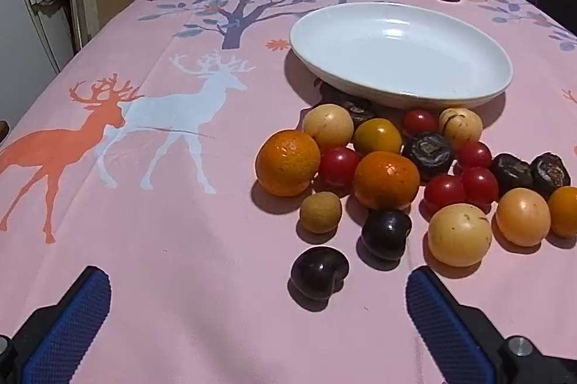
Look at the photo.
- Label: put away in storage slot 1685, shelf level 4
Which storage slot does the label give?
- The label gives storage slot 1685.
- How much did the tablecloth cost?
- The photo can't show that.
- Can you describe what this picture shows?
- A robot gripper is in front of a pink tablecloth with deer on it, where small round fruits and dark wrinkled pieces lie near an empty white plate.
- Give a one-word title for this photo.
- Tabletop
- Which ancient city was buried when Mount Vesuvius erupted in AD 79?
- Pompeii
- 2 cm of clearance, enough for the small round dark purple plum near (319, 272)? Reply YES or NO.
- NO
